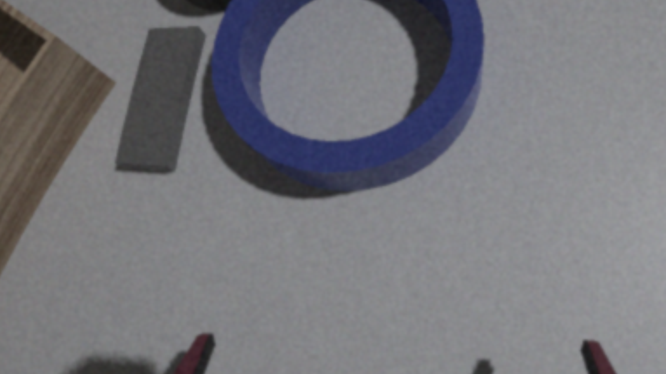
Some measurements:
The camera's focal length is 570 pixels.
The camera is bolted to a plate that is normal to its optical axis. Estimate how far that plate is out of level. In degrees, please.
Approximately 19 degrees

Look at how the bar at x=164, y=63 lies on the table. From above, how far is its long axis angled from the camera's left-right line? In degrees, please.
Approximately 82 degrees

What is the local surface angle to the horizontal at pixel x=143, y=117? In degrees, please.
Approximately 0 degrees

